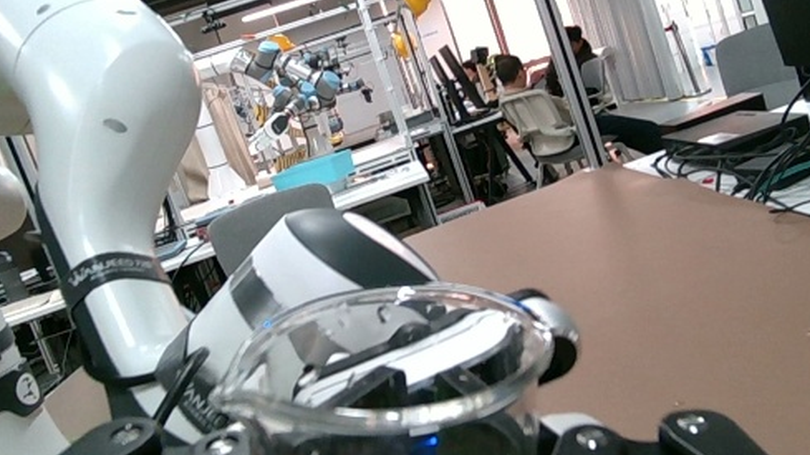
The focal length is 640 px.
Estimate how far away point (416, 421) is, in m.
0.103
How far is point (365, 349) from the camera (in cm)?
13.4
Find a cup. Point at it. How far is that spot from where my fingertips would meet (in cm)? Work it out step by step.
Where the fingertips would meet: pixel (425, 378), depth ≈ 16.4 cm
Cup: pixel (385, 399), depth ≈ 12.1 cm
Ahead = object depth - fingertip depth = 12.1 - 16.4 = -4.3 cm
Right of the fingertips ≈ -0.5 cm
Down from the fingertips ≈ -1.2 cm
Straight-line distance = √(ahead² + right² + down²) = √((-4.3)² + (-0.5)² + (-1.2)²) = 4.5 cm
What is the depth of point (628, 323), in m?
0.678
